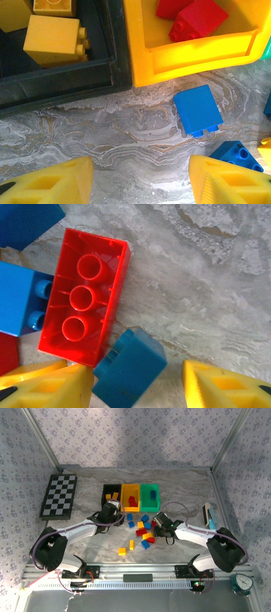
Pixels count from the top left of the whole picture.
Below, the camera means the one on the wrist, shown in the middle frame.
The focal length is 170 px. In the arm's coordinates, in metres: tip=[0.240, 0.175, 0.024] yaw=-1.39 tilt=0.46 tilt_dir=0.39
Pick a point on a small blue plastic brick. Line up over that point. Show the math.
Small blue plastic brick: pixel (129, 367)
Spot straight below the gripper: (137, 369)
Gap right in the picture ≈ -0.002 m
Gap up in the picture ≈ 0.007 m
Picture right, in the arm's axes = (cos(yaw), sin(yaw)) = (cos(-1.39), sin(-1.39)) = (0.180, -0.984)
Picture up, in the arm's axes = (-sin(yaw), cos(yaw)) = (0.984, 0.180)
Move = gap right * picture right + gap up * picture up = -0.002 * (0.180, -0.984) + 0.007 * (0.984, 0.180) = (0.007, 0.003) m
New position = tip + move = (0.240, 0.175) + (0.007, 0.003) = (0.247, 0.178) m
Distance to move = sqrt(0.007^2 + 0.003^2) = 0.008 m
Lined up to begin with (within 0.02 m)? 0.008 < 0.02, so yes
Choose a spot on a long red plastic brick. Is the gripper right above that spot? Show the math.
Long red plastic brick: pixel (85, 314)
Spot straight below the gripper: (137, 369)
Gap right in the picture ≈ -0.029 m
Gap up in the picture ≈ 0.032 m
Picture right, in the arm's axes = (cos(yaw), sin(yaw)) = (cos(-1.39), sin(-1.39)) = (0.180, -0.984)
Picture up, in the arm's axes = (-sin(yaw), cos(yaw)) = (0.984, 0.180)
Move = gap right * picture right + gap up * picture up = -0.029 * (0.180, -0.984) + 0.032 * (0.984, 0.180) = (0.026, 0.034) m
New position = tip + move = (0.240, 0.175) + (0.026, 0.034) = (0.266, 0.209) m
Distance to move = sqrt(0.026^2 + 0.034^2) = 0.043 m
Lined up (within 0.02 m)? 0.043 >= 0.02, so no
